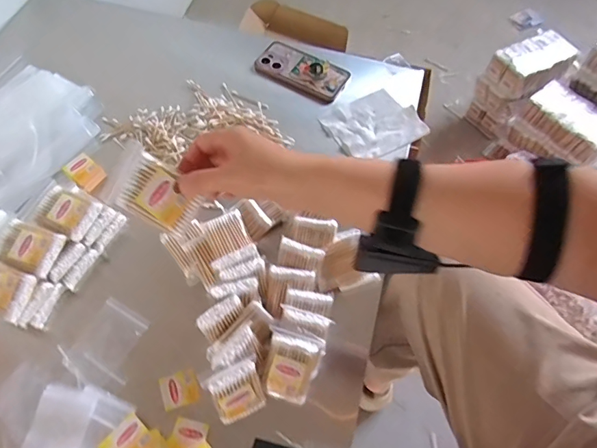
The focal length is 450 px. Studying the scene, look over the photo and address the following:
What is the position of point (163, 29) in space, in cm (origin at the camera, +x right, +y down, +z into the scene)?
(-27.4, -39.4, 88.7)

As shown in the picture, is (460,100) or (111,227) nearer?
(111,227)

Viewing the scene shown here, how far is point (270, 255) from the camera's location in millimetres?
678

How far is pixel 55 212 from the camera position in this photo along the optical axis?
0.55 metres

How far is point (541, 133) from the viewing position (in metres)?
1.14

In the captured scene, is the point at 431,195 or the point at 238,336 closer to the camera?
the point at 431,195

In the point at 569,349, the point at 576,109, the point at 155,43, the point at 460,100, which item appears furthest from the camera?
the point at 460,100

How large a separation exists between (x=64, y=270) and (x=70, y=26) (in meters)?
0.54

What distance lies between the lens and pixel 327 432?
84.9cm

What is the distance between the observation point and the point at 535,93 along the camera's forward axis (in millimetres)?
1115

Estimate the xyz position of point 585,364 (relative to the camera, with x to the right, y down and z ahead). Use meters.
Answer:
(0.288, 0.142, 0.476)

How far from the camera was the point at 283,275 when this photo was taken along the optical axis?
557mm

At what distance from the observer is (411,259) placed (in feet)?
1.29

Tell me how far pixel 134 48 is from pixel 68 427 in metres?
0.72

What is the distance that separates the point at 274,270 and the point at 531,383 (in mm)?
295

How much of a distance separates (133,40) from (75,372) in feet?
2.18

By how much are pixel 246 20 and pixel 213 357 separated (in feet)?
3.79

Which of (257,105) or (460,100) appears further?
(460,100)

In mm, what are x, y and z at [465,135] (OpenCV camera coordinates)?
(485, -260, 1352)

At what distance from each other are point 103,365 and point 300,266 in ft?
0.90

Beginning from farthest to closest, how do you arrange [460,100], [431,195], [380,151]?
[460,100]
[380,151]
[431,195]

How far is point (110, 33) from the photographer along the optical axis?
0.86 metres

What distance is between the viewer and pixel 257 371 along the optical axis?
1.666ft
